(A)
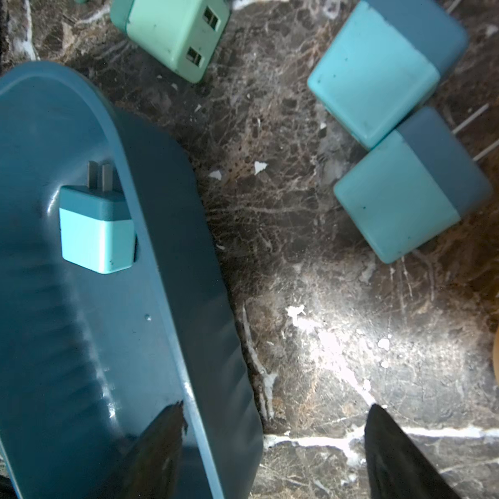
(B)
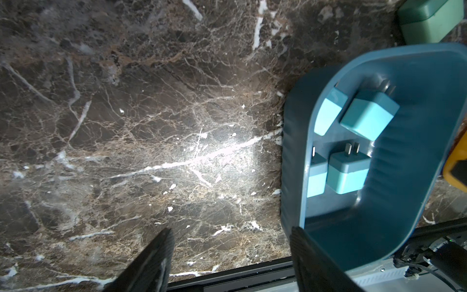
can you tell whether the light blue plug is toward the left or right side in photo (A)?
left
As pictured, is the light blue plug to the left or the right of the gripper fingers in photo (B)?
right
